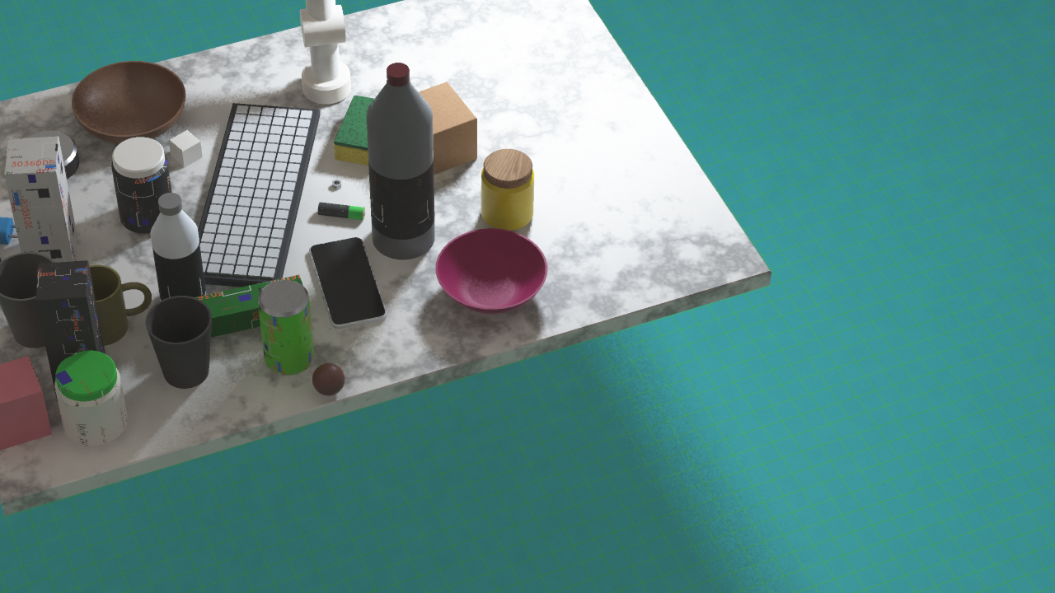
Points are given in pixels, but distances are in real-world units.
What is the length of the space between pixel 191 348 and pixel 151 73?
24.00 inches

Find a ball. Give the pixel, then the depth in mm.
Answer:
[328, 379], 2897 mm

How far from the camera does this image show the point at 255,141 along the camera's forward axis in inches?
127.30

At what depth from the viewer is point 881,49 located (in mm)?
4740

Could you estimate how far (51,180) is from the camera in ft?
9.648

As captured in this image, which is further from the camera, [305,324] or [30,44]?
[30,44]

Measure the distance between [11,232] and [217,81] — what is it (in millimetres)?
414

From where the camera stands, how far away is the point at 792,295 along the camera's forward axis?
4.248 metres

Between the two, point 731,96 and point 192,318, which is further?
point 731,96

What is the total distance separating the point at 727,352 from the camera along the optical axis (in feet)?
13.598

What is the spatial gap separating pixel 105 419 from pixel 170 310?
177 mm

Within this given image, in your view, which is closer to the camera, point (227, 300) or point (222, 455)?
point (227, 300)

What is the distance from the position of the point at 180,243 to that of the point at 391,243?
0.310 metres

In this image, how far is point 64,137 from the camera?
10.513 feet

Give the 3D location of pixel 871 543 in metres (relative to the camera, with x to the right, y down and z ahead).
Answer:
(0.595, 0.427, 3.851)

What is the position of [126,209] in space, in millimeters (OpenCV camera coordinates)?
(-556, -121, 3090)

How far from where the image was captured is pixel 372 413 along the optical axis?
4031mm

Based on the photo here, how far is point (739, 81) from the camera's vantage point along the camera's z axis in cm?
466.4

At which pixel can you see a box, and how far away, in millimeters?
(67,310), 2789 millimeters
